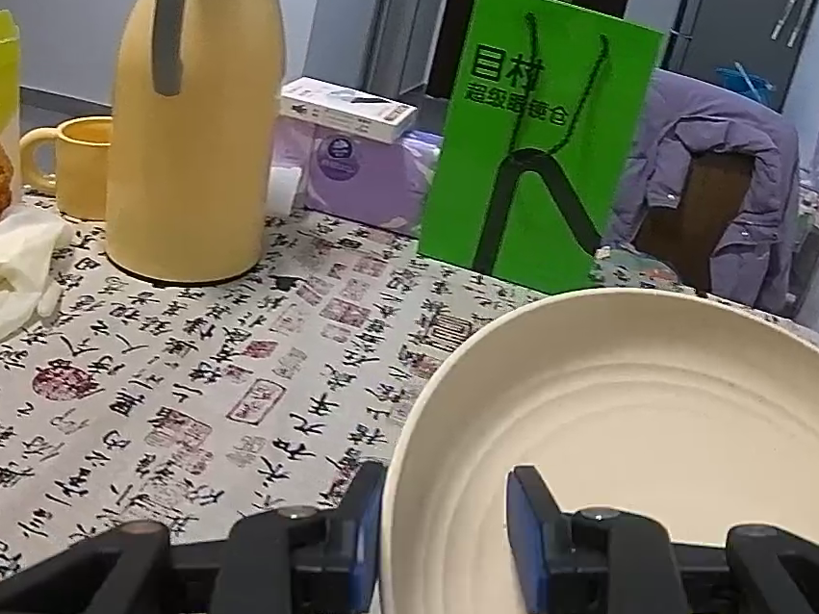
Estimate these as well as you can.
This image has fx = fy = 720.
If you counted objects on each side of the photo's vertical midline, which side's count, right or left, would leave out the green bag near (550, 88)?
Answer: Left.
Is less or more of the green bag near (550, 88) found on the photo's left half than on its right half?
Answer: Less.
